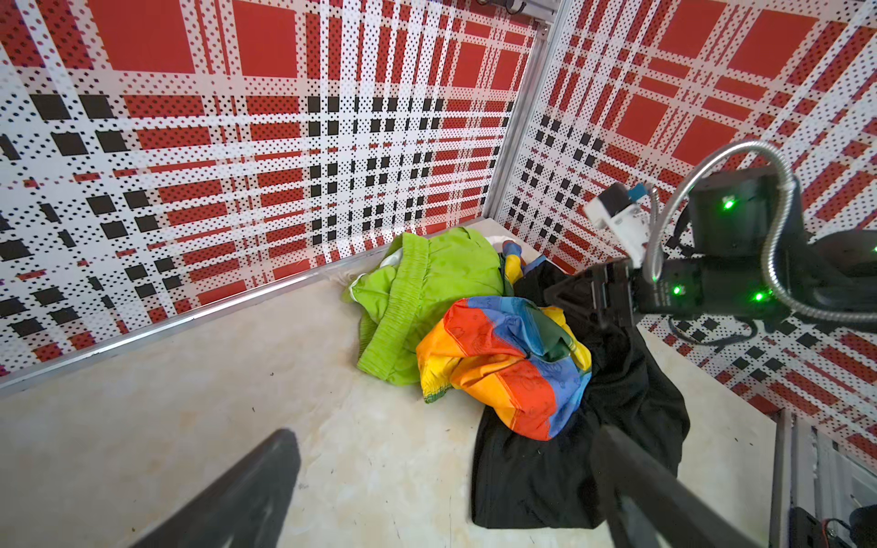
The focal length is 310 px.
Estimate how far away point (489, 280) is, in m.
0.52
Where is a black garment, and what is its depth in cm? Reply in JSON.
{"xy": [534, 487], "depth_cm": 38.2}
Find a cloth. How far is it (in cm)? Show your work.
Position in the image: (446, 267)
Edges: (358, 360), (479, 233)
Size in the image = sqrt((479 - 358)^2 + (360 - 233)^2) = 175 px
Actual size ≈ 30.2 cm
Distance from the camera = focal length * actual size / size in the image = 310 * 30.2 / 175 = 53.5 cm
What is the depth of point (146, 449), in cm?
33.7
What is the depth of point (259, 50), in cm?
37.2
